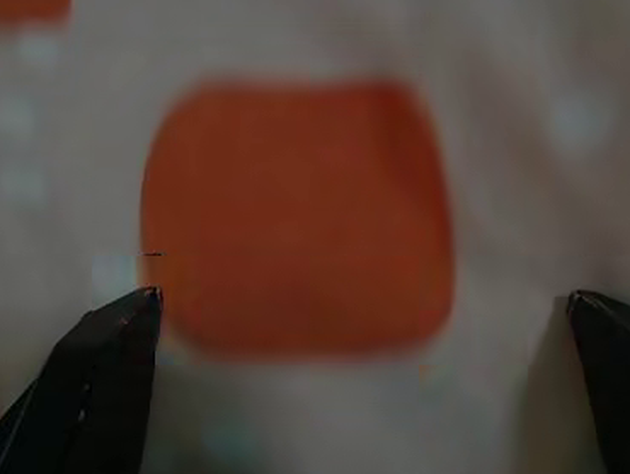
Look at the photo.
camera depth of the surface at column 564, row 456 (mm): 108
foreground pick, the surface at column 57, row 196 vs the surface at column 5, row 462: surface at column 5, row 462
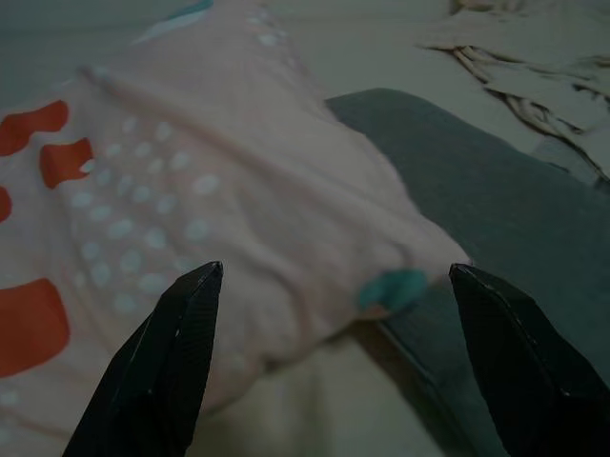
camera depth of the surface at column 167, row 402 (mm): 71
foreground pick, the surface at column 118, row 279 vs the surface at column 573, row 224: surface at column 118, row 279
